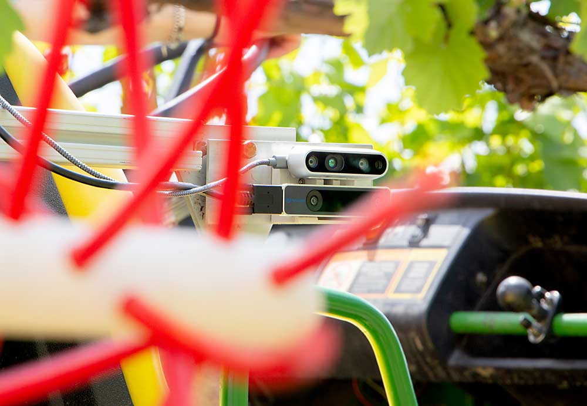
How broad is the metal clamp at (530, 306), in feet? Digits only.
0.2

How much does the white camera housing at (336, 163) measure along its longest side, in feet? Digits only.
0.3

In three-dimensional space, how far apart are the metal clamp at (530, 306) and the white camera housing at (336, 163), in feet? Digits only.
1.5

